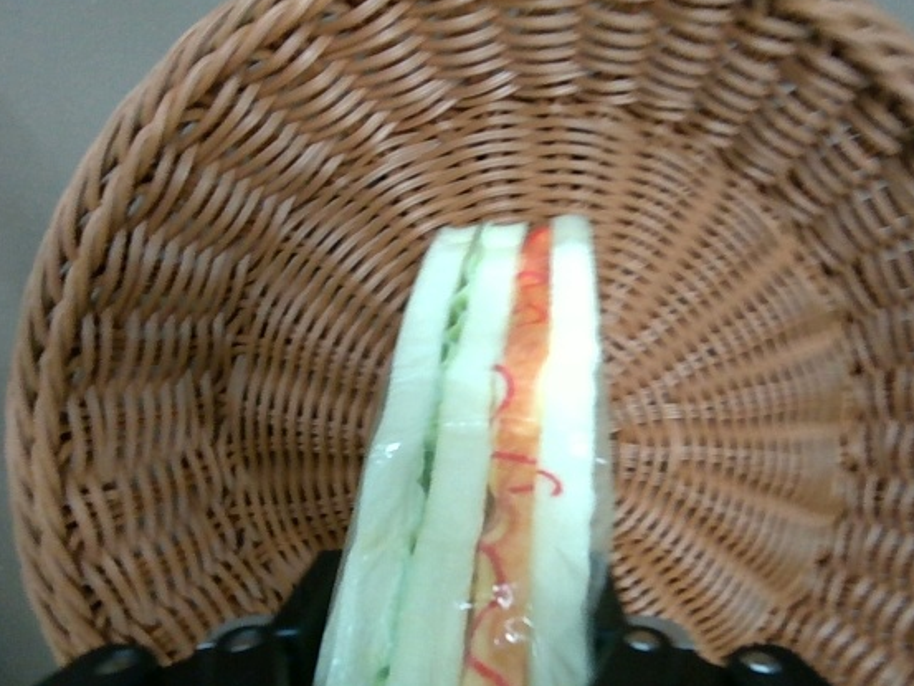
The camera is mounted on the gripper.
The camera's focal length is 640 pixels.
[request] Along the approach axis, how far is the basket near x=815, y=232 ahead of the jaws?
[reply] Moving straight along its axis, the tool tip reaches the level of the basket after 6.2 cm.
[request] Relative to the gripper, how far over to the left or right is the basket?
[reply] To line the gripper up with the basket, it needs to move 11.2 cm right.
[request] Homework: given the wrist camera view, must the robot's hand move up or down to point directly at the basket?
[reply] To line up on the basket, the camera view shows the gripper should go up.
